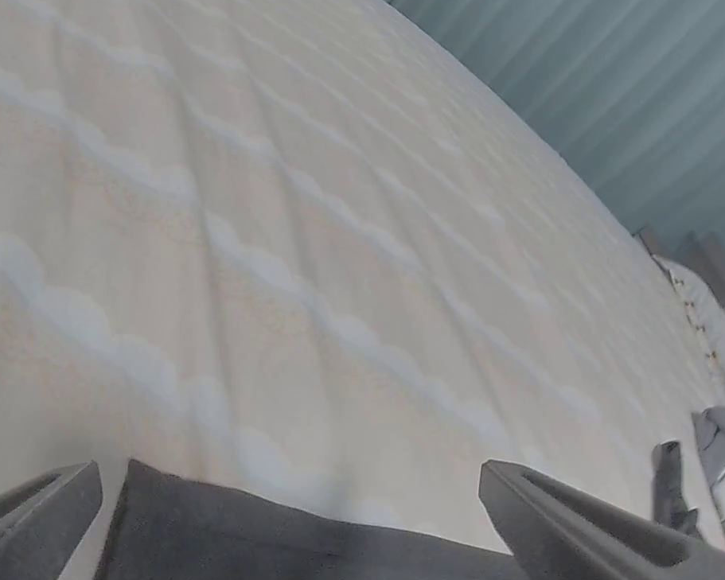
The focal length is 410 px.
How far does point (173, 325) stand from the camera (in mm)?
138

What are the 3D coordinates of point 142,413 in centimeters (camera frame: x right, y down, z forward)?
(-6.8, 4.0, 11.6)

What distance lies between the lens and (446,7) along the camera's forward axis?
1142 millimetres

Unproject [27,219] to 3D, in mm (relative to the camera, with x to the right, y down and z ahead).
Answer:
(-122, -25, 119)

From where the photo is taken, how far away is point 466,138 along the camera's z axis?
0.519 meters

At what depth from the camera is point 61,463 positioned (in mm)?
92

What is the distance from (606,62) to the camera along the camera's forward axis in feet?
3.869

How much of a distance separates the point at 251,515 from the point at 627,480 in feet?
1.118

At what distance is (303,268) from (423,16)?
51.75 inches

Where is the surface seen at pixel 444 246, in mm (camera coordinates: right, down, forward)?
(60, -32, 304)

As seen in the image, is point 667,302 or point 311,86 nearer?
point 311,86

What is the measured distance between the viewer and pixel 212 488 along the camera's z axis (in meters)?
0.112

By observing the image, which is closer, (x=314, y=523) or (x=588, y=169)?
(x=314, y=523)

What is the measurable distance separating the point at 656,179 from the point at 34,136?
187.1 cm

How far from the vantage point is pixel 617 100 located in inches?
49.54

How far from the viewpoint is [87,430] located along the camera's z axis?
102 millimetres

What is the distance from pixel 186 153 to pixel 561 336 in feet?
1.101

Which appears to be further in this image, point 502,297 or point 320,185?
point 502,297

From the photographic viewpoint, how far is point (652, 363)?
1.831ft

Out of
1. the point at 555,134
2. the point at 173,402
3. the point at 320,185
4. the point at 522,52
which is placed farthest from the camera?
the point at 555,134

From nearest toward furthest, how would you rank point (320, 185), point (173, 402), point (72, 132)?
point (173, 402), point (72, 132), point (320, 185)

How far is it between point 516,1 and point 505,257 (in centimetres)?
118.3

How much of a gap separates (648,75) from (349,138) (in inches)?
56.92
